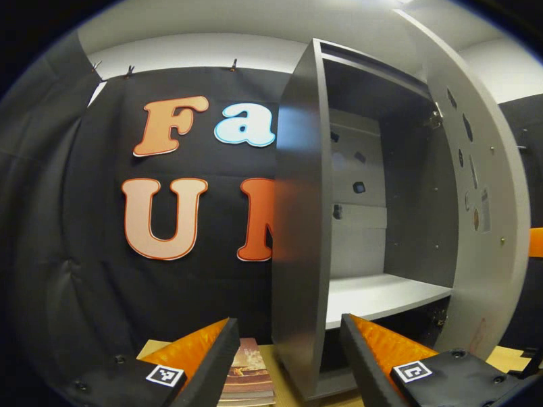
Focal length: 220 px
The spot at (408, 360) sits 0.060m from the camera.
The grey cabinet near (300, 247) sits 0.357m from the camera.
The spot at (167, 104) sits 0.719m from the camera.
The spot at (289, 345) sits 0.362m from the camera.
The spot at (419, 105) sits 0.463m from the camera.
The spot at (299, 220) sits 0.373m from the camera.
